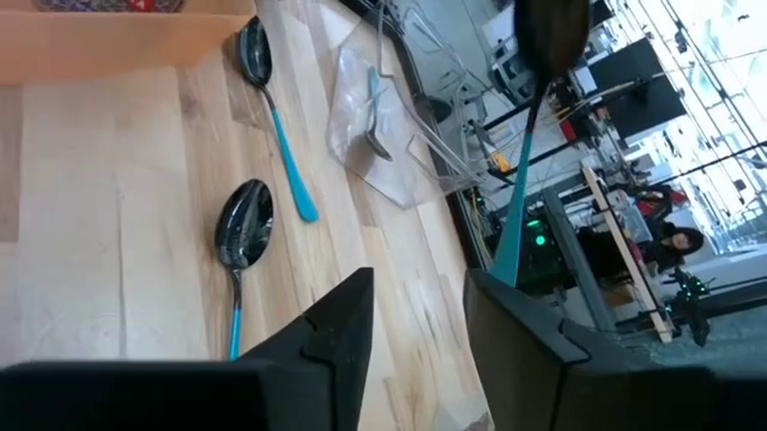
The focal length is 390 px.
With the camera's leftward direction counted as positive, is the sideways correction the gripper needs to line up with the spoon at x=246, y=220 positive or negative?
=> positive
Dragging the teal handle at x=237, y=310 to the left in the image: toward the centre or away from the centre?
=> away from the centre
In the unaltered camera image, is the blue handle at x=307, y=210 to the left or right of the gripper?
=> left
